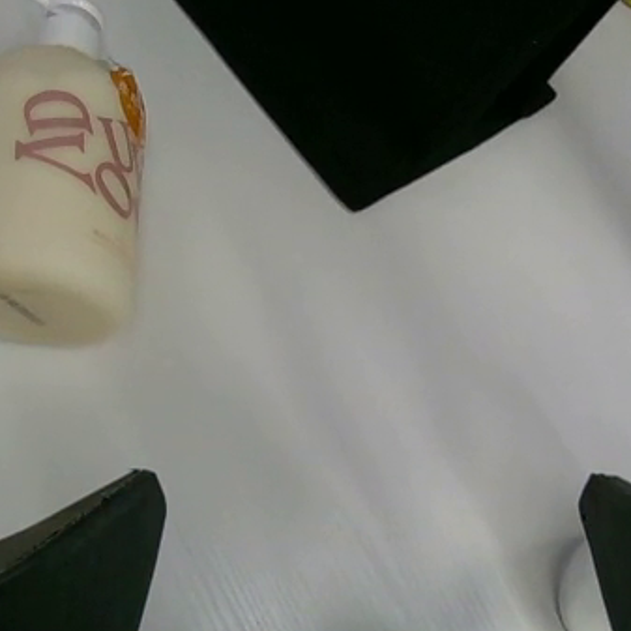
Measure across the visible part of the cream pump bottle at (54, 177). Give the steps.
Real size ≈ 17.1 cm
Endpoints: (24, 342), (88, 3)
Apparent size = √((88 - 24)² + (342 - 3)²) = 345 px
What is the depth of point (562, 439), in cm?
44.3
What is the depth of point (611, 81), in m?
0.57
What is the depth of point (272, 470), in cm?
36.8
